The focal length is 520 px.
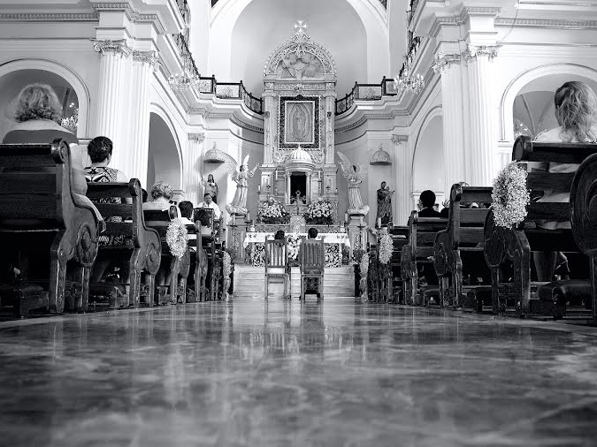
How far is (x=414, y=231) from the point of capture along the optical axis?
16.2 feet

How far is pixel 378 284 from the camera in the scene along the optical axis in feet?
22.8

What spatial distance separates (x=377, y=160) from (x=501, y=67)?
247 inches

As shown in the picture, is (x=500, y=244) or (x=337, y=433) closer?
(x=337, y=433)

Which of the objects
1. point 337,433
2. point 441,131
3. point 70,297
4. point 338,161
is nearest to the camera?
point 337,433

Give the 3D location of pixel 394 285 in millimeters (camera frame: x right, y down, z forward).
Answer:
(1189, 768, 6415)

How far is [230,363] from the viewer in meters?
0.93

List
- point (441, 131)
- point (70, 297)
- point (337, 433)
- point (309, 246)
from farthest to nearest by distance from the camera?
1. point (441, 131)
2. point (309, 246)
3. point (70, 297)
4. point (337, 433)

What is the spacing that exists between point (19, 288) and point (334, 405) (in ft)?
7.34

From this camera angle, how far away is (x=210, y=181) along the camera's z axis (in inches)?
564

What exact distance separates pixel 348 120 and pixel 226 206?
16.1 feet

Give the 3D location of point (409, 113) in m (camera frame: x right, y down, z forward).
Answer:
(3.14, -3.12, 14.75)

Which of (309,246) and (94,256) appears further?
(309,246)

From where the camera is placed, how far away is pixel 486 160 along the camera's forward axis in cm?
852

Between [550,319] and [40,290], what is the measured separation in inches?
98.8

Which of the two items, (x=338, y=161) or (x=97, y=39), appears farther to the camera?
(x=338, y=161)

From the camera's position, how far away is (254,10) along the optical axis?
56.5 feet

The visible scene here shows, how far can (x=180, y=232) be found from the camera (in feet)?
15.6

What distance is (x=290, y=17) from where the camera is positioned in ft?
58.7

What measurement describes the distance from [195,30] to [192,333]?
15.4 meters

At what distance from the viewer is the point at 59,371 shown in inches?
32.8

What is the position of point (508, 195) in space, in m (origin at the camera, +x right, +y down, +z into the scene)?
(1.11, -0.15, 2.74)

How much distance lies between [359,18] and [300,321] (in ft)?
54.7
